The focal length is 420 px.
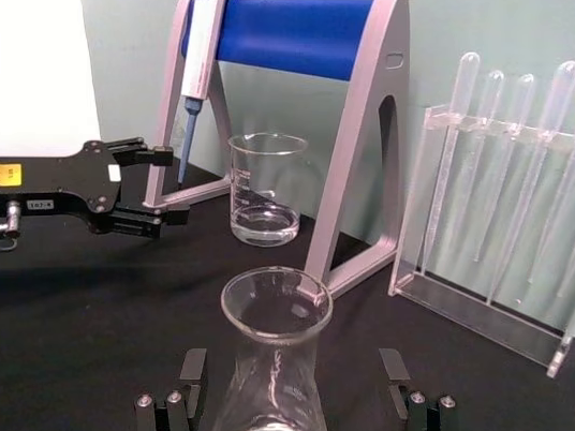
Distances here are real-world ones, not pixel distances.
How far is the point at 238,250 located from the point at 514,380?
11.75 inches

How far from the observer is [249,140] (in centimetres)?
52.6

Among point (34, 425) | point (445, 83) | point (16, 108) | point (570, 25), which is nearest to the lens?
point (34, 425)

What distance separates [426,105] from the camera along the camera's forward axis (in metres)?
0.434

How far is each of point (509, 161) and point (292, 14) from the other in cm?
24.2

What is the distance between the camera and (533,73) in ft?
1.179

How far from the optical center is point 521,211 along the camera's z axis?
0.393m

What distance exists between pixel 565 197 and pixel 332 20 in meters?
0.251

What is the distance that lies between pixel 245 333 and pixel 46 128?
3.276 ft

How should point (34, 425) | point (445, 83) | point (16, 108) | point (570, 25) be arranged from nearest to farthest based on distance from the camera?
point (34, 425)
point (570, 25)
point (445, 83)
point (16, 108)

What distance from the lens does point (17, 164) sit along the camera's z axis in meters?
0.315

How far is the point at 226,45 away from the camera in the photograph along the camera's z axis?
0.460 metres

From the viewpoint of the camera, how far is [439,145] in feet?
1.232

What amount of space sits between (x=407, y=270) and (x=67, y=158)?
33.2 centimetres

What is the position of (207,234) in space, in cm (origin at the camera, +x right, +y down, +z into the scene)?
(-10.0, 2.4, 52.2)

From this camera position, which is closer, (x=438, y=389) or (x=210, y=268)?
(x=438, y=389)

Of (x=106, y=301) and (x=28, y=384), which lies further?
(x=106, y=301)

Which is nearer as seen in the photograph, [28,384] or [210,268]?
[28,384]

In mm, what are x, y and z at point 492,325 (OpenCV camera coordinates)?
(189, 102, 390)

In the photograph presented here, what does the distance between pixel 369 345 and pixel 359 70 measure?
23.0cm

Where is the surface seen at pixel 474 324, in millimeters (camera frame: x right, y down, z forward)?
(172, 101, 391)

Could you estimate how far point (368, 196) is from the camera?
51.4 centimetres

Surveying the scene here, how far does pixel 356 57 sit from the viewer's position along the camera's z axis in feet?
1.148
